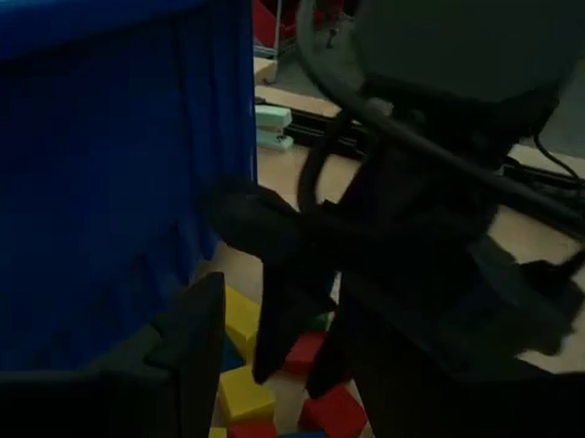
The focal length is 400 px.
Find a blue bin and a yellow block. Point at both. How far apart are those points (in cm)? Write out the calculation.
Blue bin: at (55, 114), depth ≈ 15.2 cm
Yellow block: at (241, 309), depth ≈ 30.1 cm
Difference across the image ≈ 12.9 cm
Depth difference = 30.1 − 15.2 = 14.9 cm
Distance = √(difference across the image² + depth difference²) = √(12.9² + 14.9²) = 19.7 cm
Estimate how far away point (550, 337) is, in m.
0.14
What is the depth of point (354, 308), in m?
0.09
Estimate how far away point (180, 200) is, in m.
0.26
